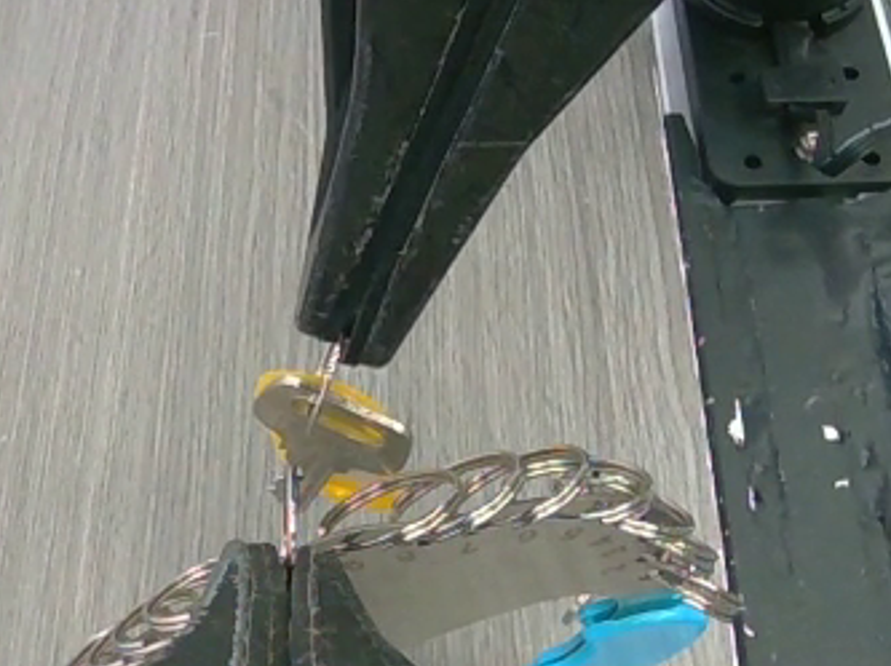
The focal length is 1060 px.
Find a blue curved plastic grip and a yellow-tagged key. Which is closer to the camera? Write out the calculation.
Blue curved plastic grip: at (632, 637), depth: about 18.9 cm
Yellow-tagged key: at (346, 445), depth: about 16.4 cm
Comparison: 16.4 < 18.9
Closer: yellow-tagged key
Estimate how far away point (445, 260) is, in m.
0.127
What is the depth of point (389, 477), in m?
0.169
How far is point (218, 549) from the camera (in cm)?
33.0
